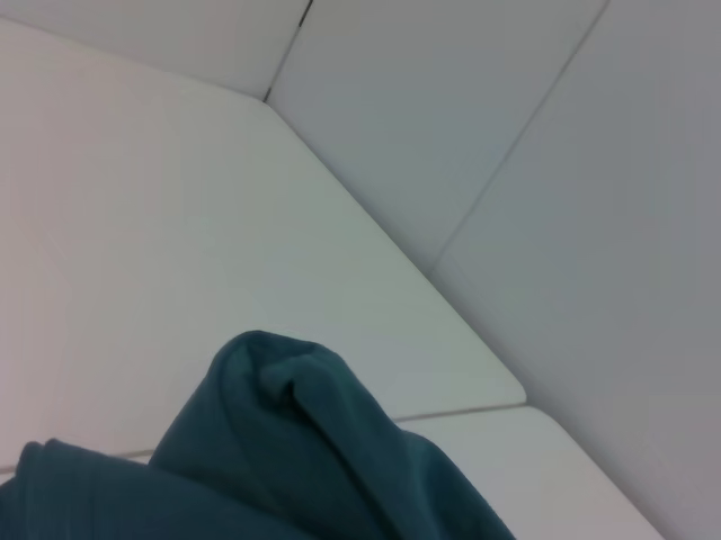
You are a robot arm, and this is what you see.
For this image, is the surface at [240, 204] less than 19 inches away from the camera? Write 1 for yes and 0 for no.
0

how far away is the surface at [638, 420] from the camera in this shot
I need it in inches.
around 24.6 inches

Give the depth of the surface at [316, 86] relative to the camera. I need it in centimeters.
around 94.7 centimeters

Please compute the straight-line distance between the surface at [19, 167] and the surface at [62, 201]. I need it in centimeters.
around 4.8 centimeters

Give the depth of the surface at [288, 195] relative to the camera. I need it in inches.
around 30.7 inches

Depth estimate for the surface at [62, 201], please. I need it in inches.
around 21.0 inches

